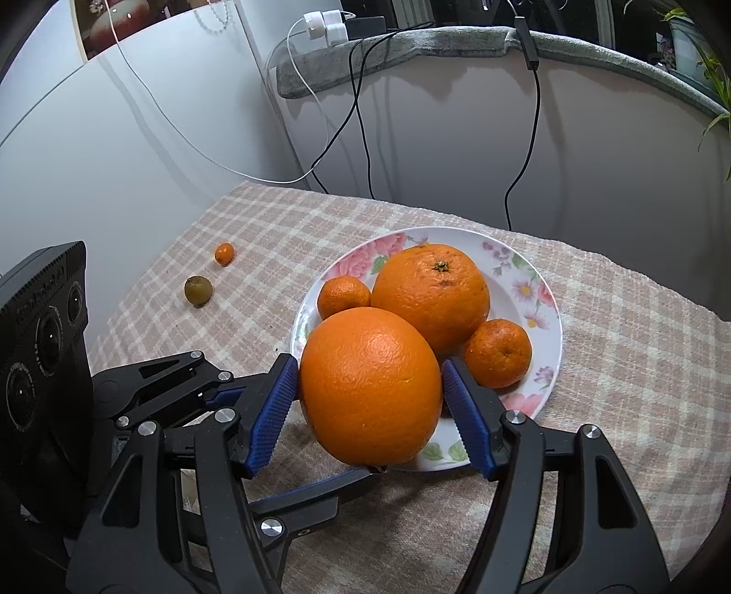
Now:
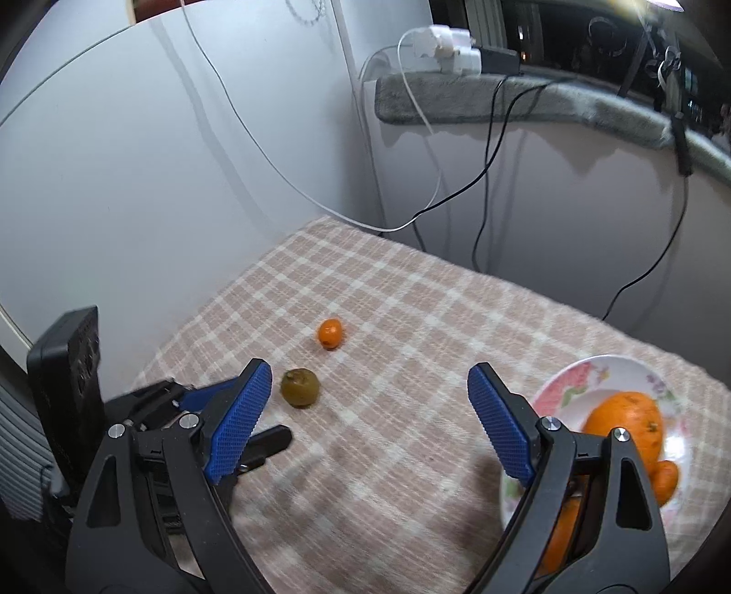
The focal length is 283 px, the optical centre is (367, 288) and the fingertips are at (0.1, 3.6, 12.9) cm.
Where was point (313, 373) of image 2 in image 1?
[209, 281]
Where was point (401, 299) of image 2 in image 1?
[278, 223]
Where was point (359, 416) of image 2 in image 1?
[231, 303]
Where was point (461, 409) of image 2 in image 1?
[299, 288]
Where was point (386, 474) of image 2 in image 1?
[240, 341]
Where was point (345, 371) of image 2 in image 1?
[230, 277]
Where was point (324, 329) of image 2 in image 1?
[218, 250]
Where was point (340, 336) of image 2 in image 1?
[231, 255]
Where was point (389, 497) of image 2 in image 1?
[239, 359]
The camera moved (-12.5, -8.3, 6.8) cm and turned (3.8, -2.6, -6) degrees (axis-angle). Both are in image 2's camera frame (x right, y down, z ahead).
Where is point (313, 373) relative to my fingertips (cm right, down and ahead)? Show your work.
Same point in image 1: (209, 281)
Lens distortion: too large to triangulate
Depth by eye ~ 23.1 cm
Right of the camera ~ -4.6 cm
Down from the camera ~ 7.2 cm
From the fingertips = (right, down, depth) - fingertips = (-4.6, 7.2, 23.1) - (0.1, 3.6, 12.9) = (-4.7, 3.6, 10.2) cm
If I closed now, would that point be between the fingertips? no
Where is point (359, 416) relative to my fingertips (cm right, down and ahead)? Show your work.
Same point in image 1: (231, 303)
Lens distortion: too large to triangulate
Depth by eye ~ 20.9 cm
Right of the camera ~ -0.7 cm
Down from the camera ~ 10.1 cm
From the fingertips = (right, down, depth) - fingertips = (-0.7, 10.1, 20.9) - (0.1, 3.6, 12.9) = (-0.8, 6.5, 8.0) cm
If I closed now, would that point be between the fingertips? no
